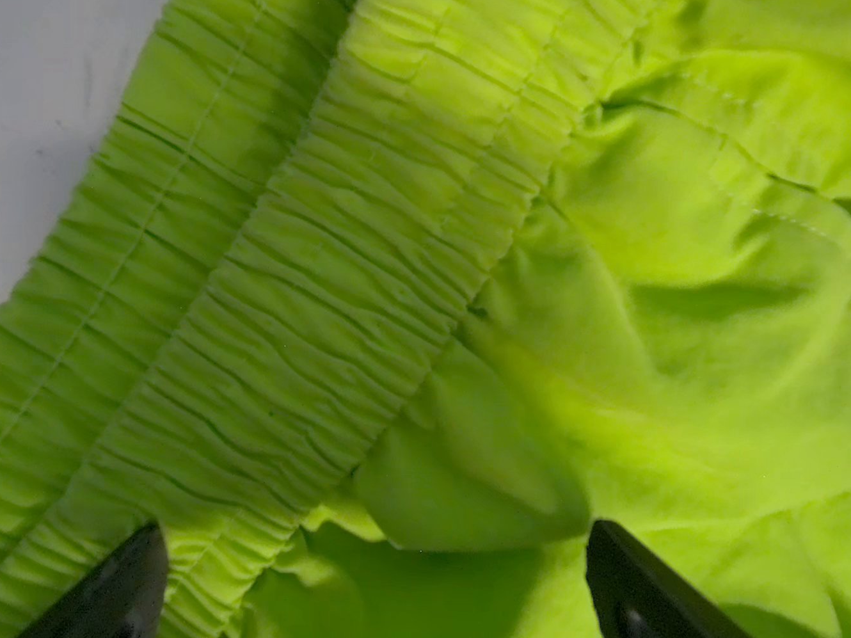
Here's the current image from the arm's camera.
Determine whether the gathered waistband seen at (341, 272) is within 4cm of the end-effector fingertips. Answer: no
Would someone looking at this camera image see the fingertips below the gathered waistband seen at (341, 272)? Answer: yes
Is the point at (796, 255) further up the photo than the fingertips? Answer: yes
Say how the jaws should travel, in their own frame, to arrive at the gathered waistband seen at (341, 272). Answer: left by 0.6cm, up by 5.2cm, forward by 1.8cm
